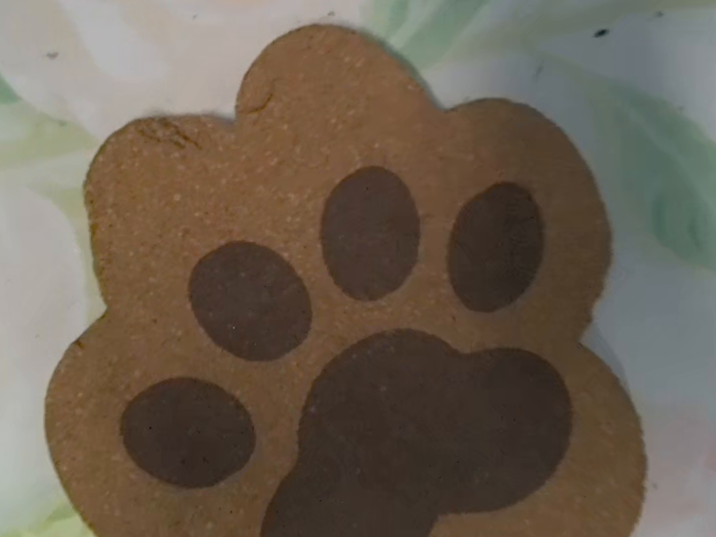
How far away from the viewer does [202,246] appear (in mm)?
131

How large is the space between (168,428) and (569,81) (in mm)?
108

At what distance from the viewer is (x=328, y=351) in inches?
5.27

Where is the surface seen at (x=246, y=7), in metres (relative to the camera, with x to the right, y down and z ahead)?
(-0.023, -0.050, 0.133)

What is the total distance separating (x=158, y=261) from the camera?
131mm

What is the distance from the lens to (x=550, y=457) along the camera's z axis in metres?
0.139

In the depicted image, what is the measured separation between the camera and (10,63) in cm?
12.9

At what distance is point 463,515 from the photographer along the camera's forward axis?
5.43 inches

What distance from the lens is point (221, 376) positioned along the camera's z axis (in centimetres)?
13.2

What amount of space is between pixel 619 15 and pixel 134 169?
0.109 metres

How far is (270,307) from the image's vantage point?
0.132 m

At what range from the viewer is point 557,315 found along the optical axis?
0.454ft

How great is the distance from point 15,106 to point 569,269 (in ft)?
0.380

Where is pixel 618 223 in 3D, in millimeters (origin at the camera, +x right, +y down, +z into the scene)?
(58, -9, 144)

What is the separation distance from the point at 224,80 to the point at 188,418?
6.3 centimetres

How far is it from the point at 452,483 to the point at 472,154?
2.49 inches

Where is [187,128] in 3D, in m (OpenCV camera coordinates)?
(-0.034, -0.026, 0.132)
